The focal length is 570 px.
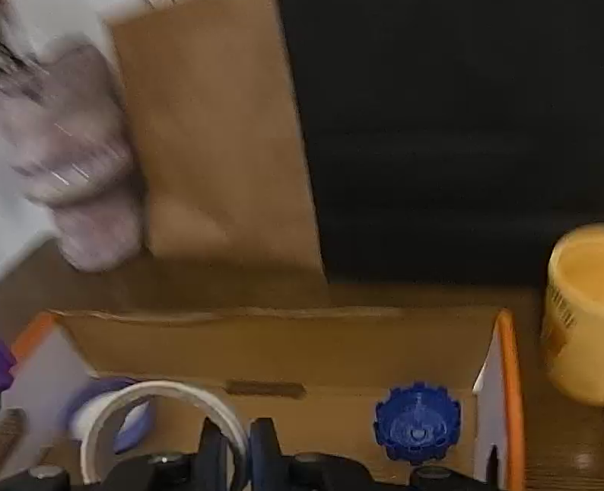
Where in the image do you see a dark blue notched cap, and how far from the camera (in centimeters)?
[418,424], 32.4 centimeters

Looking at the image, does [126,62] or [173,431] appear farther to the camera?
[126,62]

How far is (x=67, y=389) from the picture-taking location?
1.317 ft

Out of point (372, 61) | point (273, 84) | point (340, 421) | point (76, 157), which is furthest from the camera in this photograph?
point (76, 157)

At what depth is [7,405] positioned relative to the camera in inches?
13.64

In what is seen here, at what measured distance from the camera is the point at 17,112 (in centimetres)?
50.4

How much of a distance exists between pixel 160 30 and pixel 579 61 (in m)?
0.365

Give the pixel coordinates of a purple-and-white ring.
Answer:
(90, 413)

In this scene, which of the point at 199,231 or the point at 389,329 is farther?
the point at 199,231

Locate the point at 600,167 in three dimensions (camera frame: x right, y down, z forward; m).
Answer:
(0.220, -0.060, 0.373)

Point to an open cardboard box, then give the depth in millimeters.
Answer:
(281, 350), 382 millimeters

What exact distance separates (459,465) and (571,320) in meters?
0.111

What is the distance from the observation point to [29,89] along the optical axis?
1.614 ft

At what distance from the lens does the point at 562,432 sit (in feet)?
1.034

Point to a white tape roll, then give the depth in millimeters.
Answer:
(159, 422), 384 millimeters

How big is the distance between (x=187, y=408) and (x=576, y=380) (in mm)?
273

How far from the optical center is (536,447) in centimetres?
31.2

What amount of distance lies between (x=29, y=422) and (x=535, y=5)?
457 millimetres

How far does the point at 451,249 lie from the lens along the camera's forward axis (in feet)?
1.488

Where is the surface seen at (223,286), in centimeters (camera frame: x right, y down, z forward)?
(-7.5, 3.9, 53.6)

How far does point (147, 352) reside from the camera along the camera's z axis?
1.356ft
